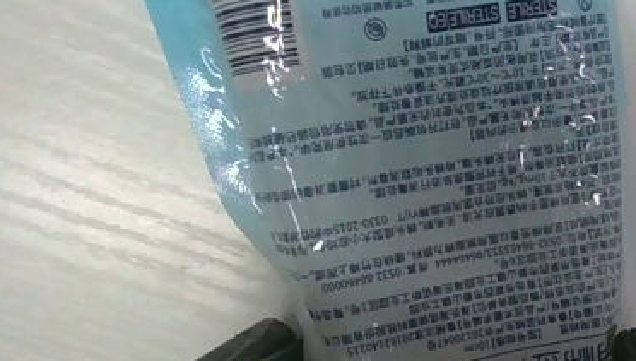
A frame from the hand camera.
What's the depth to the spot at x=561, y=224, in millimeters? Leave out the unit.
122
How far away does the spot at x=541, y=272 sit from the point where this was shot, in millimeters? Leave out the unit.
123
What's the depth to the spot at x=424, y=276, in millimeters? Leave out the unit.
122
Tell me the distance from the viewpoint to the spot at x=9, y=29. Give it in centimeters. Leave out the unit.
15.4
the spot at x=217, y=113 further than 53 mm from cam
Yes
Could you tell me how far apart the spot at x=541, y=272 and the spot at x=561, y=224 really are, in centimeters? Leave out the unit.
0.9
